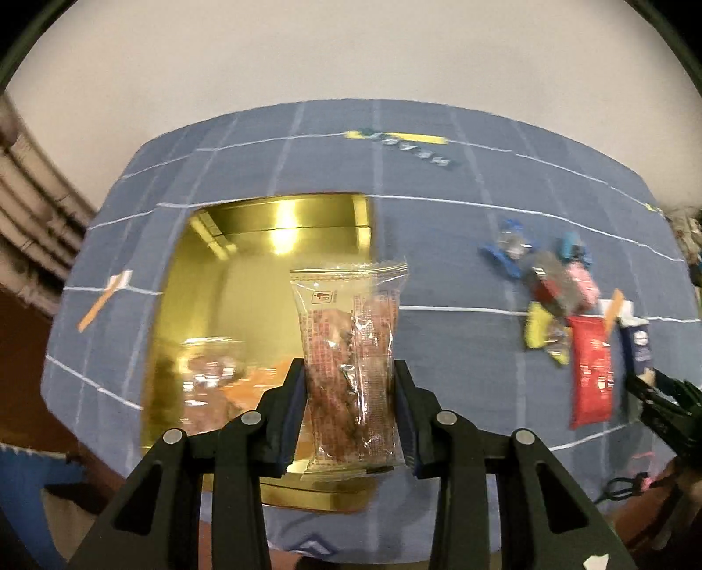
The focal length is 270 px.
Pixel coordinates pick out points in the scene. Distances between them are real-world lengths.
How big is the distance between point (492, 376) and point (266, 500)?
19.0cm

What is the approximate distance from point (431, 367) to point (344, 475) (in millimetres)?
121

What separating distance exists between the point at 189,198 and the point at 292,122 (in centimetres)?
19.7

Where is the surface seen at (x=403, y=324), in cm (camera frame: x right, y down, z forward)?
(4.4, 2.1, 21.8)

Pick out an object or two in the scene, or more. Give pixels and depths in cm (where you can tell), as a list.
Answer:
- clear snack packet (349, 378)
- gold tin (262, 219): 24.5 cm

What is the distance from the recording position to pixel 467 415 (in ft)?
0.603

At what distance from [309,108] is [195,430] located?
468 mm

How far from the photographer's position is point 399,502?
0.159 metres

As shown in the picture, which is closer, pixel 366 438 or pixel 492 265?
pixel 366 438

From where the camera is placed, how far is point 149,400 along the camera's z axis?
0.157 meters

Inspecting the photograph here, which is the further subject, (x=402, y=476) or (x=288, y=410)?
(x=402, y=476)

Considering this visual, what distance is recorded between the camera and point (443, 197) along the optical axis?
27.0 centimetres

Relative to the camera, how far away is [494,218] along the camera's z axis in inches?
10.08

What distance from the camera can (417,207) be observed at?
0.873 ft

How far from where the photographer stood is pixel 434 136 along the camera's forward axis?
1.047 ft

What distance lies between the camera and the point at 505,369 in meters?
0.194

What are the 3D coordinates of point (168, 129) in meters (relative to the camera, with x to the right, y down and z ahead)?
(-0.395, -0.368, 0.402)
